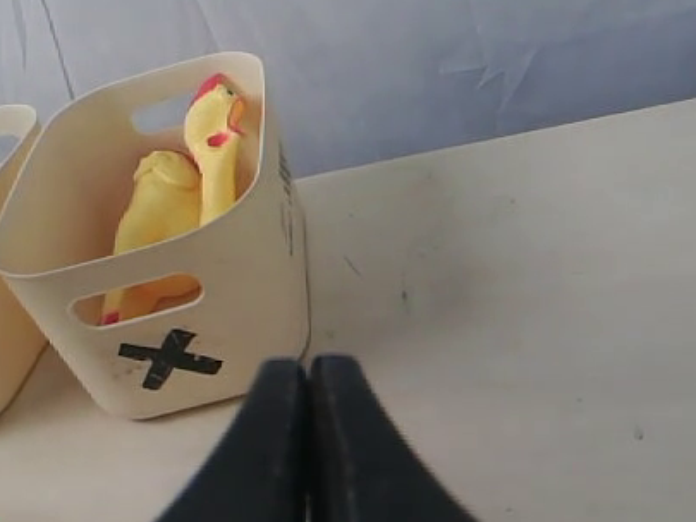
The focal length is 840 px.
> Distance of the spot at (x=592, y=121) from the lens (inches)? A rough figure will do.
28 inches
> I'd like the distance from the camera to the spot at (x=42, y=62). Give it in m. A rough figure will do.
0.87 metres
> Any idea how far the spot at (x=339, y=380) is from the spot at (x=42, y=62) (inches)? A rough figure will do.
34 inches
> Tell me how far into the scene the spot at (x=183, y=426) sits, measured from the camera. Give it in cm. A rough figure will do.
56 centimetres
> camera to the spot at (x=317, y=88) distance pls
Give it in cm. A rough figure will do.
86 centimetres
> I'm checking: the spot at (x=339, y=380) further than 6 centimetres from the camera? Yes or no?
Yes
